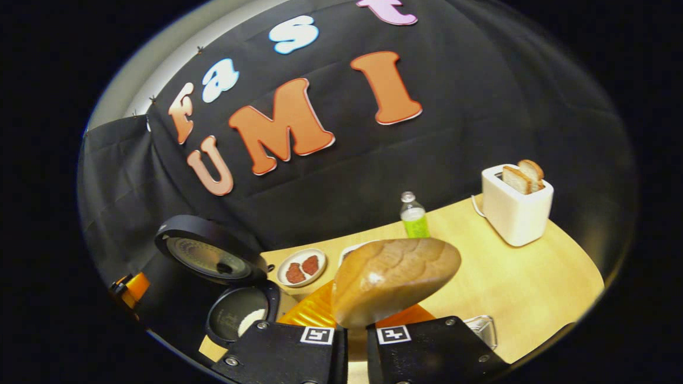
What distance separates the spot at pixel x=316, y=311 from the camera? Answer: ~0.091 m
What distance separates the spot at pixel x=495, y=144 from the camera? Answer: ~0.505 m
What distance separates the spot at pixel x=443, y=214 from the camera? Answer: ~0.590 m
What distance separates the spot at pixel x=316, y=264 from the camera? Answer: ~0.598 m
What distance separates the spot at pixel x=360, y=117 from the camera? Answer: ~0.576 m
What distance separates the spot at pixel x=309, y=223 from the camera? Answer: ~0.786 m
